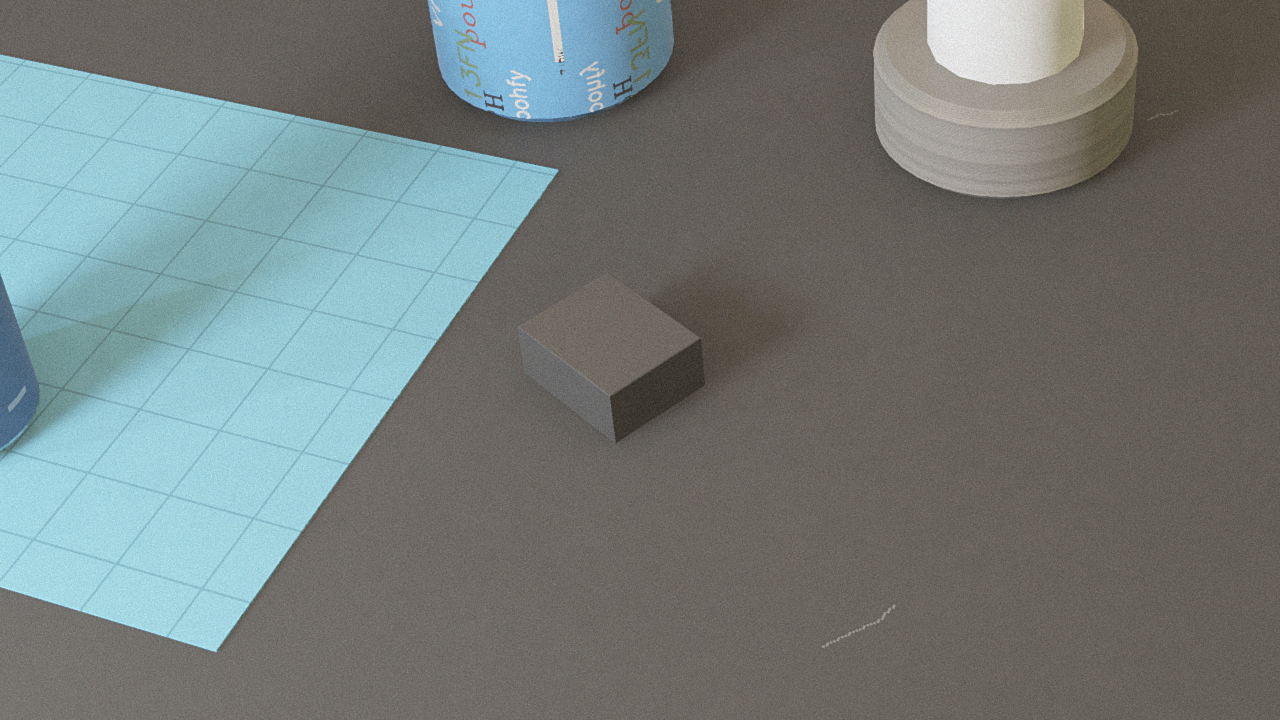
**Based on this photo, what's the distance between the block at column 612, row 356 and the spot at pixel column 449, row 15?**
6.3 inches

**Range to the spot at pixel column 241, row 29?**
34.0 inches

**Find the real distance, not the image one, between the spot at pixel column 238, row 284 and the spot at pixel column 639, row 37.**
6.2 inches

**Is the spot at pixel column 639, row 37 or the block at column 612, row 356 the nearer one?**
the block at column 612, row 356

**What's the distance from my viewpoint to the spot at pixel column 971, row 171?**
29.4 inches

